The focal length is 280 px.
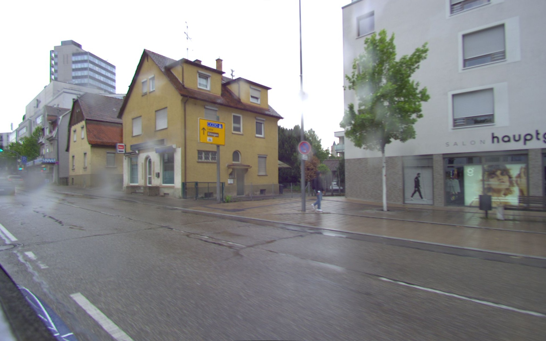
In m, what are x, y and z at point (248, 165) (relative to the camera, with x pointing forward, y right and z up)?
(23.22, -1.68, 0.31)

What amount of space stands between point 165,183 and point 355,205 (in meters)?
13.0

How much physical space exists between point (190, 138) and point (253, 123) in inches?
254

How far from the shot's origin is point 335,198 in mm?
19373

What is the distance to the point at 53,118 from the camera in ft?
148

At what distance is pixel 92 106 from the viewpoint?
108ft

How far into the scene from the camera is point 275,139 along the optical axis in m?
26.0

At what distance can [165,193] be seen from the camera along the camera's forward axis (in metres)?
19.7

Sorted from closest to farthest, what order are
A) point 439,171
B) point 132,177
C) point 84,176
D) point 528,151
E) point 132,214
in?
point 132,214
point 528,151
point 439,171
point 132,177
point 84,176

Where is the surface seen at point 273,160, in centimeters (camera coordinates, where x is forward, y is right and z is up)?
(2568, 46, 78)

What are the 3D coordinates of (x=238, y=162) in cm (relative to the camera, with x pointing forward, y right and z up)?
(2347, -250, 58)

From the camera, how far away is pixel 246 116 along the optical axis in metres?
23.2

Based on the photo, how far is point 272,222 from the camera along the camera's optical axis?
82.8ft

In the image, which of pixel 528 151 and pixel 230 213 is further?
pixel 528 151

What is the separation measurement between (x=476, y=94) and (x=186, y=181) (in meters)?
17.3

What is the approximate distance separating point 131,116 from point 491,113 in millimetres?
24446

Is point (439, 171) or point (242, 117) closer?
point (439, 171)

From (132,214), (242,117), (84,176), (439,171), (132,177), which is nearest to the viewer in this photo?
(132,214)

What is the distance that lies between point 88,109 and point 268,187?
23.2 m

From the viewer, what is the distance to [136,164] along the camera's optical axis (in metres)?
25.1

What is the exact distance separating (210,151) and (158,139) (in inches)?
153

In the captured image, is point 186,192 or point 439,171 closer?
point 439,171

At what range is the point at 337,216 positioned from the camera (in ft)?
39.0
